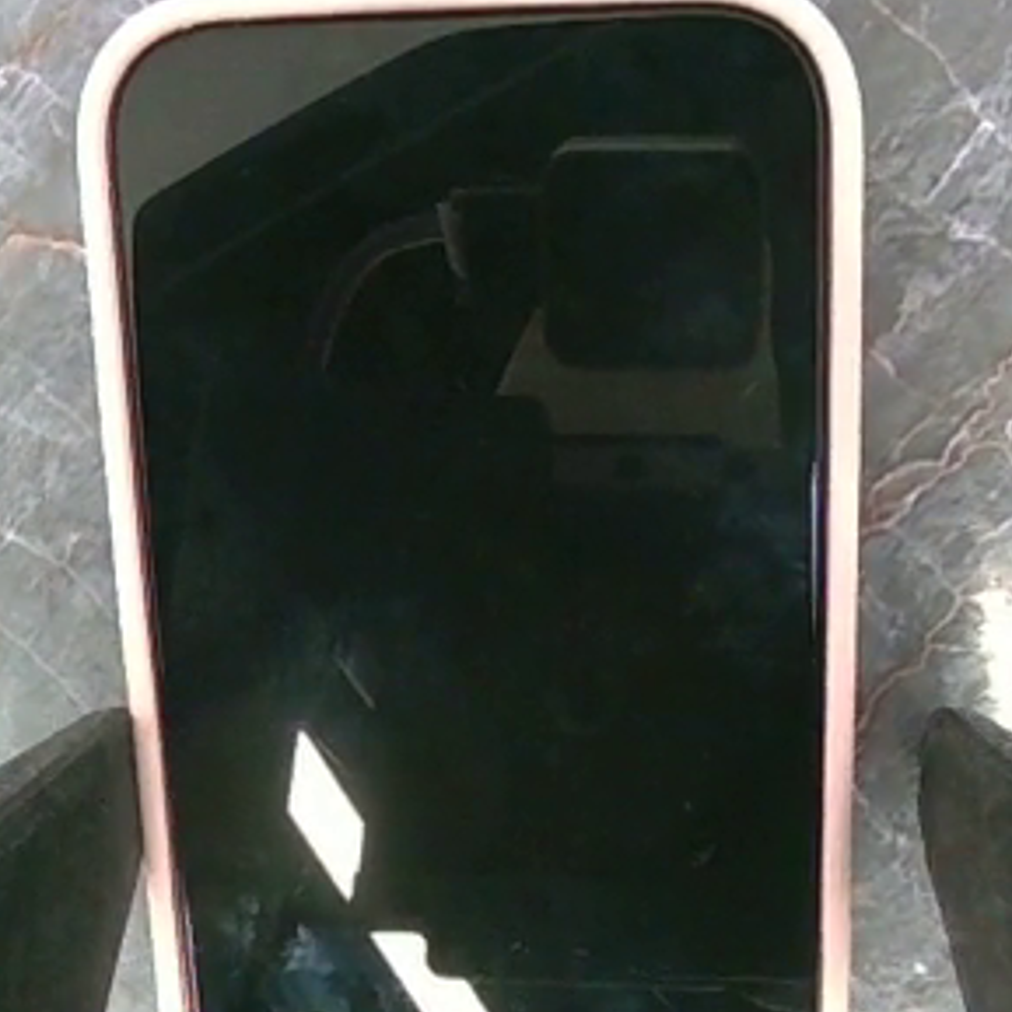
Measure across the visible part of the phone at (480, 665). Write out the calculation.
Real size ≈ 7.7 cm
Opposite edges: (127, 665), (852, 665)
Size in pixels = 852 - 127 = 725 px
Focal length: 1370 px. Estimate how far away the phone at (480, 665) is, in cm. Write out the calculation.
Distance = focal length · real size / size in pixels = 1370 · 7.7 / 725 = 14.6 cm
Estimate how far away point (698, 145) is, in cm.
13.4
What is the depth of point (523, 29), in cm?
13.2
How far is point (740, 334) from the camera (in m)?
0.137
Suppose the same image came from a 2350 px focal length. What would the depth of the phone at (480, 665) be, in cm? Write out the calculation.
Distance = focal length · real size / size in pixels = 2350 · 7.7 / 725 = 25.0 cm
